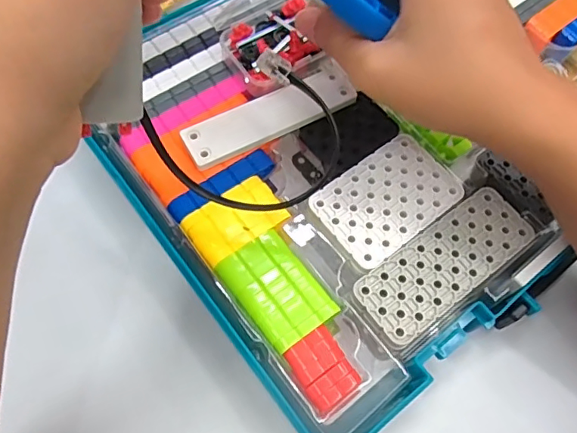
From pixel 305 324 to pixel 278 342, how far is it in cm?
1.5

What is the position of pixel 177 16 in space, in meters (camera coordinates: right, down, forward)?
(-0.069, -0.124, 0.314)

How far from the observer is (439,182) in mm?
280

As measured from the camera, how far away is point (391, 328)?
0.245 metres

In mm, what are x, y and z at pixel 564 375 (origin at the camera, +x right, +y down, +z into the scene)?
(151, 87, 278)

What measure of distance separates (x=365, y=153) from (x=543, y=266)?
0.360ft

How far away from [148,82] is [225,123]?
0.176 feet

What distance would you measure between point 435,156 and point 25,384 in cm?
25.0

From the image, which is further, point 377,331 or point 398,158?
point 398,158

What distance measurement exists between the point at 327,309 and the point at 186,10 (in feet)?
0.667

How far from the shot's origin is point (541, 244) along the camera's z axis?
0.264m

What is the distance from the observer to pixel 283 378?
235mm

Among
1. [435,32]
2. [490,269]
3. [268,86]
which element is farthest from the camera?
[268,86]

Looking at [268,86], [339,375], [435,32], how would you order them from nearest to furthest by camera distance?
[435,32], [339,375], [268,86]

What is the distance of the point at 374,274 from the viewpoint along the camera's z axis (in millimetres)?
256

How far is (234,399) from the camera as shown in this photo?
265 millimetres

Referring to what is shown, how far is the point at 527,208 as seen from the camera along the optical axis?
276 mm

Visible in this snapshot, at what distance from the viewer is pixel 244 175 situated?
0.902 feet

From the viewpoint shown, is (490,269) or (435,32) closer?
(435,32)

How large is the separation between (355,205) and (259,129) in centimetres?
6.7

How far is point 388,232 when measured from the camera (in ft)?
0.874

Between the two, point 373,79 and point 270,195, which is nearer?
point 373,79

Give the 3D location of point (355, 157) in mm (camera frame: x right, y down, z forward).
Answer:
(38, -33, 285)
